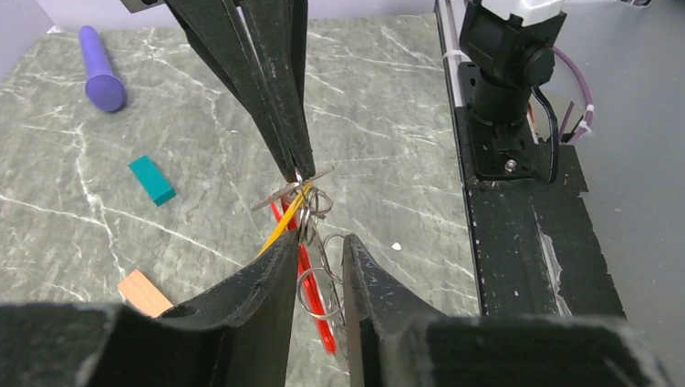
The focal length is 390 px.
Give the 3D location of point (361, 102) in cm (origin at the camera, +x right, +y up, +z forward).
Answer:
(2.5, 12.2, 52.7)

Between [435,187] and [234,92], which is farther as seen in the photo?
[435,187]

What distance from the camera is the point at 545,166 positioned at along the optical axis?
43.1cm

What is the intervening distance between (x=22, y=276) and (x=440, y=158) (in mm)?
476

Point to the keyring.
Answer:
[316,283]

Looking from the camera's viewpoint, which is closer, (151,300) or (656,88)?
(151,300)

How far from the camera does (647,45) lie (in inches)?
21.45

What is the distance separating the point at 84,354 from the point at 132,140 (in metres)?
0.559

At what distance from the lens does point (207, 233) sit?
42.5cm

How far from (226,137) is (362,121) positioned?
0.581 ft

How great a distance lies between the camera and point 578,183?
1.374 ft

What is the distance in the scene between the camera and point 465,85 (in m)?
0.517

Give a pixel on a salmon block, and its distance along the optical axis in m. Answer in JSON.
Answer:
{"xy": [145, 292], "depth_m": 0.374}

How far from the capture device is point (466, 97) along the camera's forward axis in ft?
1.650

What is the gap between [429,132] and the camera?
48.6cm

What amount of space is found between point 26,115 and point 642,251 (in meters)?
0.794

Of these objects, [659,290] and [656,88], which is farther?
[656,88]

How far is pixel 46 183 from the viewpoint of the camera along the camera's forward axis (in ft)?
1.599

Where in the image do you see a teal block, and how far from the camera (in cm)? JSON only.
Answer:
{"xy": [151, 178], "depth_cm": 46.0}

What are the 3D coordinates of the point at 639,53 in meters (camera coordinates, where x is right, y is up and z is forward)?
(0.405, 0.191, 0.537)
